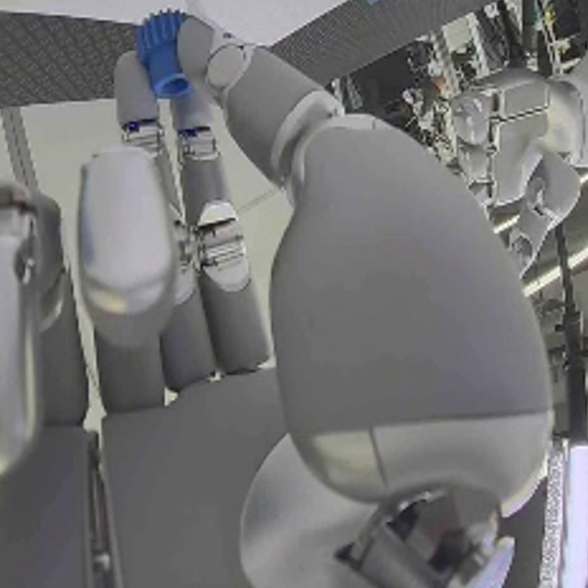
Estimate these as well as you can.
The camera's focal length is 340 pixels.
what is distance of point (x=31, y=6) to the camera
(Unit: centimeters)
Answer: 9.5
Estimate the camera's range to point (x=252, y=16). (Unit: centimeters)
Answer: 19.6
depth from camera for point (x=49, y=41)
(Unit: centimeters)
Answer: 13.2
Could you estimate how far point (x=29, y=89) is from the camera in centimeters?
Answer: 16.2
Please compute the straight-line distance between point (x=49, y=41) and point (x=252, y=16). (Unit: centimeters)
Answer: 13.3
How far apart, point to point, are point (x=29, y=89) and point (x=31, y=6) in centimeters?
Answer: 9.0
